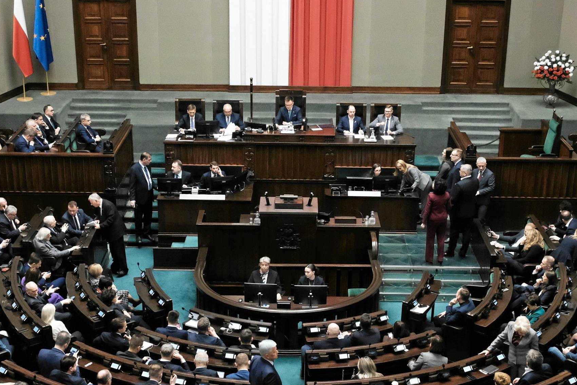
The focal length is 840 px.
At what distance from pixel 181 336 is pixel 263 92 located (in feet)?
36.1

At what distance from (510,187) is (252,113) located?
5777 mm

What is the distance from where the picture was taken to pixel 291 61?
19.8 meters

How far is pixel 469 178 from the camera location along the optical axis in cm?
1281

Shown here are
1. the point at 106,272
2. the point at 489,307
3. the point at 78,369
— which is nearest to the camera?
the point at 78,369

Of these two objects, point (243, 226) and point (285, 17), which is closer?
point (243, 226)

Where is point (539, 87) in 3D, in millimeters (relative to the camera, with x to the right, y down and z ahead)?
(5848, -2442, 19811)

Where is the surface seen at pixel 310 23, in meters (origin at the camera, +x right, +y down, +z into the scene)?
(0.50, -3.91, 19.57)

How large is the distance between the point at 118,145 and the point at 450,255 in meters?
6.18

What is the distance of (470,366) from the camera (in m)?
8.85

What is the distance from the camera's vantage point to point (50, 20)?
774 inches

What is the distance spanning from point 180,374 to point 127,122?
8.82 metres

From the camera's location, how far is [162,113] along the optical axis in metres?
18.2

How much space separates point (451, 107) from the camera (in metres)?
18.9

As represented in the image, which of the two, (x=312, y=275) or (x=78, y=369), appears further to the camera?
(x=312, y=275)

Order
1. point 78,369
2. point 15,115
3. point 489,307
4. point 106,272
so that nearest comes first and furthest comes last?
1. point 78,369
2. point 489,307
3. point 106,272
4. point 15,115

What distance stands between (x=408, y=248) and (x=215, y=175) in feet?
10.9

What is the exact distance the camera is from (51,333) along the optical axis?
358 inches

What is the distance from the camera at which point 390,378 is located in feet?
26.8

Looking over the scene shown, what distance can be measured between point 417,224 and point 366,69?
272 inches

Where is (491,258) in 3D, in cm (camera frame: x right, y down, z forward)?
(294, 97, 1223)

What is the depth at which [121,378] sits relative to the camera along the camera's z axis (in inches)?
329

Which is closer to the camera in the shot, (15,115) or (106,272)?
(106,272)
